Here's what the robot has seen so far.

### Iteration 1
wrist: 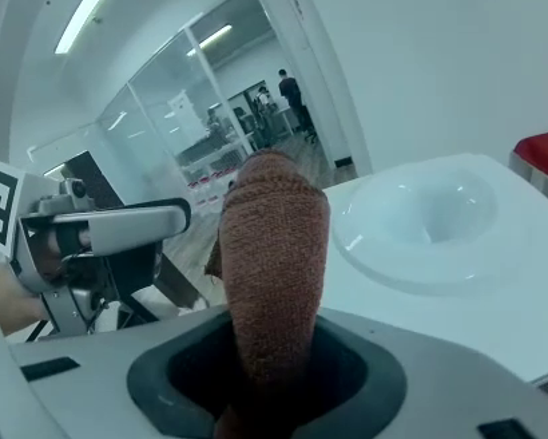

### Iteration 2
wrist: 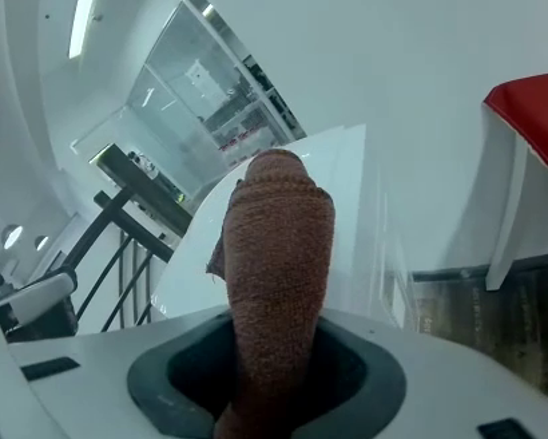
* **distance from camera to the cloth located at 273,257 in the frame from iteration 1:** 0.08 meters
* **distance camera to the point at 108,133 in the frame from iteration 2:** 3.09 meters
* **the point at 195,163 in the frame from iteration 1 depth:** 2.99 meters
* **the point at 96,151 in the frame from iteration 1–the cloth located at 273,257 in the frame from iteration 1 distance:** 4.61 meters
